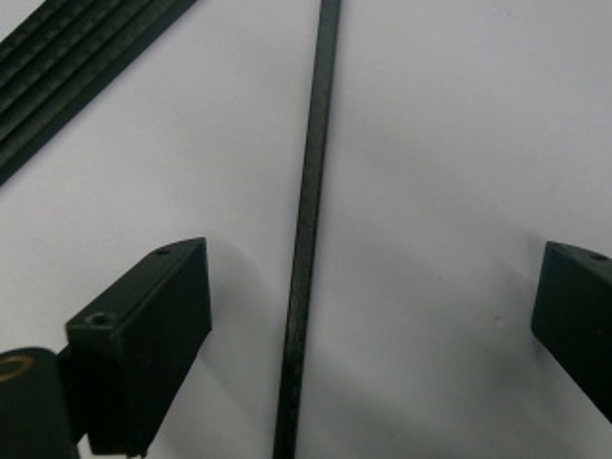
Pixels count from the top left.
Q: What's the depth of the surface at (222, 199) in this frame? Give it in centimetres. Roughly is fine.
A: 11 centimetres
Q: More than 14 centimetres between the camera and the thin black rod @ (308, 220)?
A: No
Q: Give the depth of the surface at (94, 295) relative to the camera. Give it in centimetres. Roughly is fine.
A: 11 centimetres
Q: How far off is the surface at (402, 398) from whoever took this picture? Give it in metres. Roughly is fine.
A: 0.10 metres
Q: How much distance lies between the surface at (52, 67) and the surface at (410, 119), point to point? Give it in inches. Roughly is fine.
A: 4 inches
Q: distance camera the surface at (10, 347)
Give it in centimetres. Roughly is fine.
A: 11 centimetres
